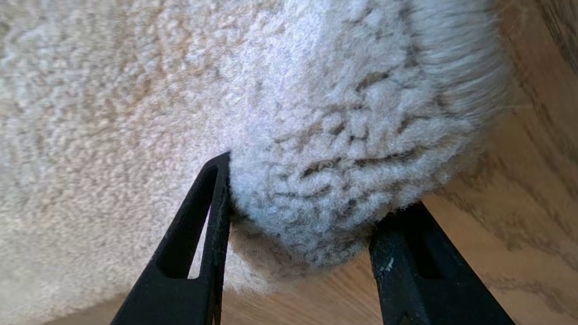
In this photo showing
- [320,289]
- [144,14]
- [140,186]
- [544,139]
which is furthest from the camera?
[320,289]

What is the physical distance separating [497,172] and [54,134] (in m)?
0.167

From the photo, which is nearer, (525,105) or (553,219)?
(525,105)

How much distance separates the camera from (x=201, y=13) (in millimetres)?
105

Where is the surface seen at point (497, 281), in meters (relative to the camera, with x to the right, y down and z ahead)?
(0.106, 0.061, 0.195)

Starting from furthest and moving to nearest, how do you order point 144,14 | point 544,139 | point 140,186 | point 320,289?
point 320,289, point 140,186, point 544,139, point 144,14

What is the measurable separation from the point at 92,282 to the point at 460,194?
228 millimetres

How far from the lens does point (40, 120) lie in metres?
0.138

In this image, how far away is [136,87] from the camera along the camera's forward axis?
124mm

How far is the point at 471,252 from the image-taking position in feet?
0.590

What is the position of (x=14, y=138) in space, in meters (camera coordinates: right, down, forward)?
(-0.110, -0.010, 0.146)

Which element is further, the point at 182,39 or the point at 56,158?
the point at 56,158

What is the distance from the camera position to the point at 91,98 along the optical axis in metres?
0.128

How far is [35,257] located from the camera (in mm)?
222

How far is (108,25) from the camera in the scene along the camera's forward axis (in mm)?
110

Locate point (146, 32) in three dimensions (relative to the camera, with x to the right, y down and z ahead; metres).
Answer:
(-0.041, -0.038, 0.110)

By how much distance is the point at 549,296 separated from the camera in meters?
0.201

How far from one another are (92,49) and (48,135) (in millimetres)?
49

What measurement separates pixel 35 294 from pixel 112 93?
0.228 meters

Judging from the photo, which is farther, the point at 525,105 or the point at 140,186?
the point at 140,186

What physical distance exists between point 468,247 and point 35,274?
0.871 feet

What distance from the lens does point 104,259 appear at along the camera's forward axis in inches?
8.47

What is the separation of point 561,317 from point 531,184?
0.122m
